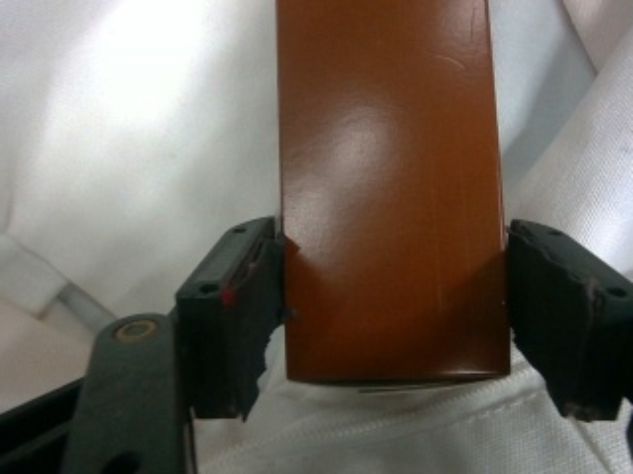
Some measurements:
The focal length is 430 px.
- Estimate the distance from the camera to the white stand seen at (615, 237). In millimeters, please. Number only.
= no white stand visible
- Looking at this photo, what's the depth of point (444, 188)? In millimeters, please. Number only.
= 84
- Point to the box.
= (392, 198)
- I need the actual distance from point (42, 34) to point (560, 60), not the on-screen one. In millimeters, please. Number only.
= 178
